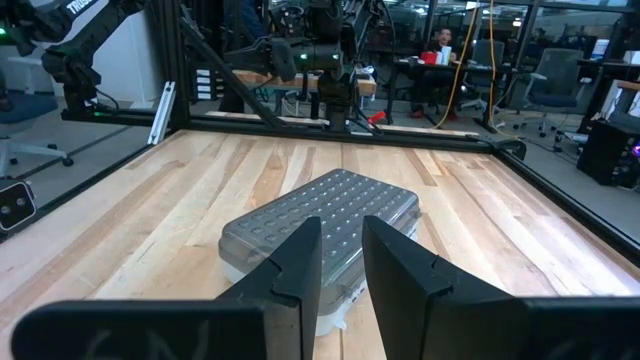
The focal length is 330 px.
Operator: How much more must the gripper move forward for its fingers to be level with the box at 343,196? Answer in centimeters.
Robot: Something like 25.0cm.
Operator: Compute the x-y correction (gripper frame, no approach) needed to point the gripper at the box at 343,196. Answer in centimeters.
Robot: Go 1.6cm right and 9.3cm down.
